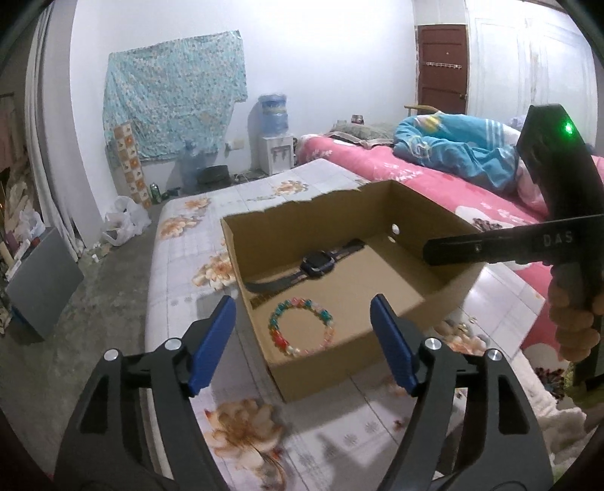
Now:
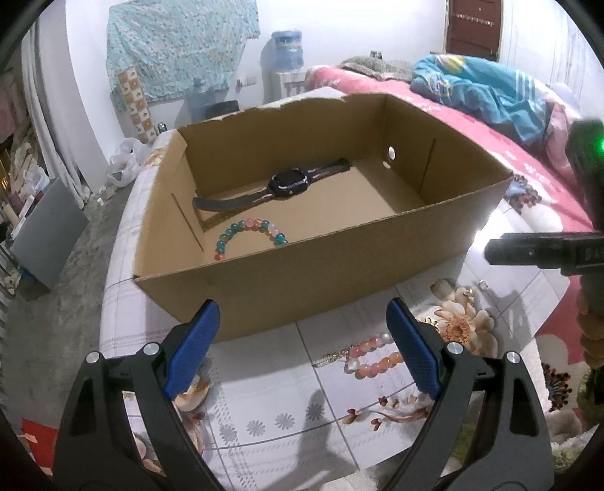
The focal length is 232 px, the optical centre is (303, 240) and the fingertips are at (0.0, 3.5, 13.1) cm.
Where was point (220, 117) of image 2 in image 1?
[260, 207]
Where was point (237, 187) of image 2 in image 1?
[272, 268]
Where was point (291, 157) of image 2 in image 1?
[316, 240]
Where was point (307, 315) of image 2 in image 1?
[358, 370]
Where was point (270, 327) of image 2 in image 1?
[331, 385]
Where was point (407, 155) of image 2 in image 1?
[409, 231]
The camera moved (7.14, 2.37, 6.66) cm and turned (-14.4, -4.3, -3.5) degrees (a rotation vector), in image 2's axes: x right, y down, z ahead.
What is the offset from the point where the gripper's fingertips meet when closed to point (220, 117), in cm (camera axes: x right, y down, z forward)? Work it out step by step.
In image 1: (260, 207)
Lens distortion: too large to triangulate
Depth by eye ≈ 24.0 cm
Right of the camera ≈ -10.0 cm
Down from the camera ≈ -14.9 cm
From the fingertips = (right, down, depth) - fingertips = (-10.0, -14.9, 24.0) - (0.0, 3.5, 13.1) = (-10.0, -18.4, 10.9) cm
Between the fingers? no
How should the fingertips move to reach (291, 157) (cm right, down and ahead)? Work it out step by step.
In image 1: (316, 240)
Lens distortion: small
With the camera's turn undone = (316, 240) rotated by (14.4, 4.3, 3.5) degrees = (336, 182)
Parallax in x = 336 - 291 = 45 px
Pixels from centre = 336 - 303 = 33 px
Depth = (focal length · move right - pixels from centre · move ahead) / parallax = (232 · 7.14 - 33 · 6.66) / 45 = (1656.48 - 219.78) / 45 = 1436.7 / 45 = 31.9 cm
Right of the camera ≈ -1.7 cm
Down from the camera ≈ -11.9 cm
From the fingertips = (right, down, depth) - fingertips = (-1.7, -11.9, 31.9) - (0.0, 3.5, 13.1) = (-1.7, -15.4, 18.8) cm
Between the fingers? no
